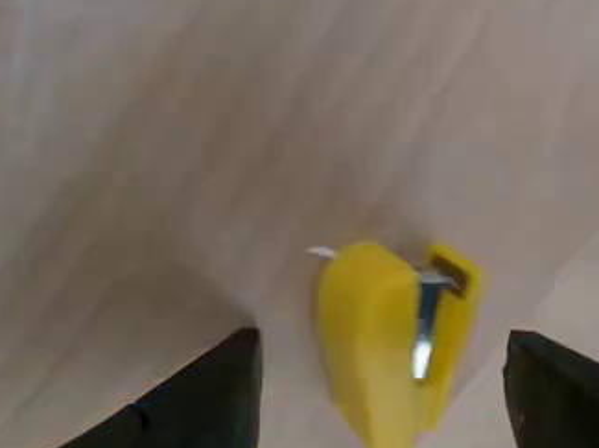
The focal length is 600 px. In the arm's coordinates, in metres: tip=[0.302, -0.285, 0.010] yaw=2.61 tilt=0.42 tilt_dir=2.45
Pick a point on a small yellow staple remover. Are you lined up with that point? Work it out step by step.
Small yellow staple remover: pixel (387, 349)
Spot straight below the gripper: (378, 348)
Gap right in the image ≈ -0.002 m
Gap up in the image ≈ 0.006 m
Image right, in the arm's axes = (cos(yaw), sin(yaw)) = (cos(2.61), sin(2.61)) = (-0.862, 0.507)
Image up, in the arm's axes = (-sin(yaw), cos(yaw)) = (-0.507, -0.862)
Move = gap right × image right + gap up × image up = -0.002 × (-0.862, 0.507) + 0.006 × (-0.507, -0.862) = (-0.001, -0.006) m
Target = tip + move = (0.302, -0.285) + (-0.001, -0.006) = (0.301, -0.291) m
Distance to move = √((-0.001)² + (-0.006)²) = 0.006 m
Lined up (within 0.02 m)? 0.006 < 0.02, so yes
